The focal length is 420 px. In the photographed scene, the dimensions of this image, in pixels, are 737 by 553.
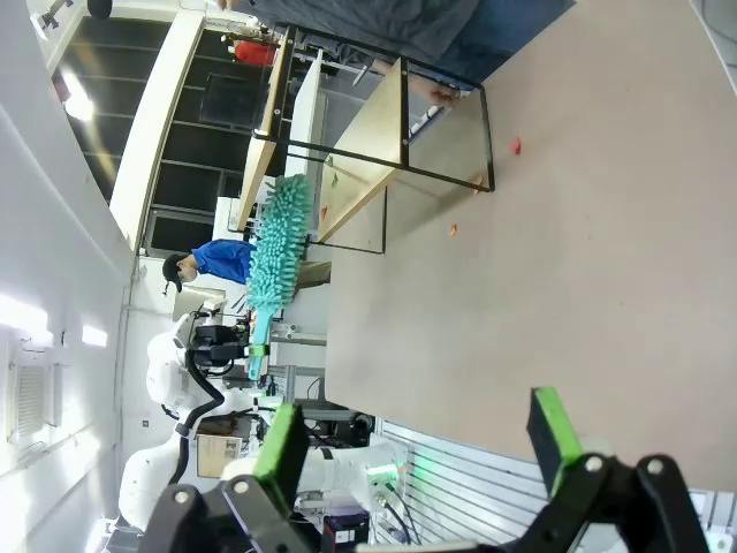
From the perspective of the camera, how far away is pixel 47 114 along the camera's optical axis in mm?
2021

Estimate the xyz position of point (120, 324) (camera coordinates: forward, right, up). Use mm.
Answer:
(4777, -3094, -449)

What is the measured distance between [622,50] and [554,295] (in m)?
0.30

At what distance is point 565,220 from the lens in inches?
17.32

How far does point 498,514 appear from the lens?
0.64 meters

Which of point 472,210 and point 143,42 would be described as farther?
point 143,42

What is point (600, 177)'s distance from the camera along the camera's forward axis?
0.39 meters

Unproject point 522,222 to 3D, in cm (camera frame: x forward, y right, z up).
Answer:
(51.3, 20.8, 8.6)

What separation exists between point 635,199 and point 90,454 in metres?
4.78

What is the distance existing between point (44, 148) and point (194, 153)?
3367mm

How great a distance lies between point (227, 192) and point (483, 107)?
545.8cm

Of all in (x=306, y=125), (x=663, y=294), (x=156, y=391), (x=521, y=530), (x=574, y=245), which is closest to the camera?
(x=663, y=294)

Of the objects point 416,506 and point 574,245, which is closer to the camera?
point 574,245

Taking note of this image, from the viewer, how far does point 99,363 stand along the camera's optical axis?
3.92 m

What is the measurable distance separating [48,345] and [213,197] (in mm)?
3383

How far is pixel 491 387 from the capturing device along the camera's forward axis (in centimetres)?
53.5

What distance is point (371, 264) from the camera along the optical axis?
39.19 inches

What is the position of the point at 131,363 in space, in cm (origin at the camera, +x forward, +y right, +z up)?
(484.5, -298.1, -96.2)

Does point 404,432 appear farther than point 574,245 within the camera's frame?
Yes

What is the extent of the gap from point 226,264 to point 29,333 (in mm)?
1584

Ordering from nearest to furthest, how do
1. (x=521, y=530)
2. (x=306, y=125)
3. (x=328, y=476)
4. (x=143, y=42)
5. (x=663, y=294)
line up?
(x=663, y=294) → (x=521, y=530) → (x=328, y=476) → (x=306, y=125) → (x=143, y=42)

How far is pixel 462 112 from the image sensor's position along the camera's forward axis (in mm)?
672

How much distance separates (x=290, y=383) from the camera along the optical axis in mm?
2476
